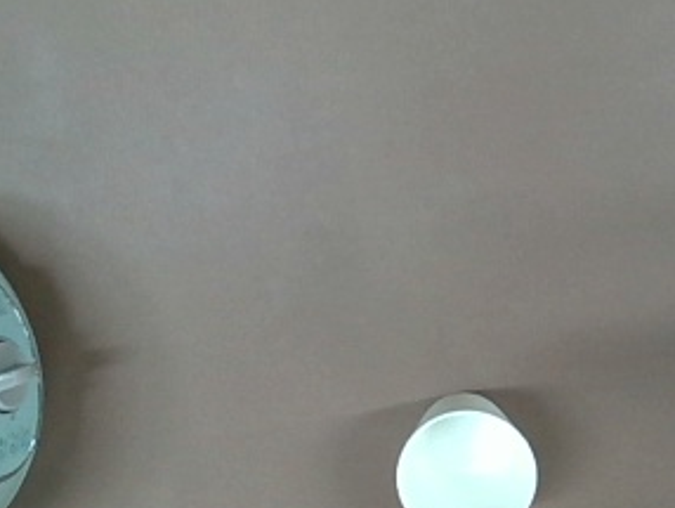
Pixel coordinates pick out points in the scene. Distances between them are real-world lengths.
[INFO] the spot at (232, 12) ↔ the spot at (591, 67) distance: 22.2 cm
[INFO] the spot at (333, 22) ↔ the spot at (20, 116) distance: 20.7 cm
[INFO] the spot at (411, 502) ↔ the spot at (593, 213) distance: 20.9 cm
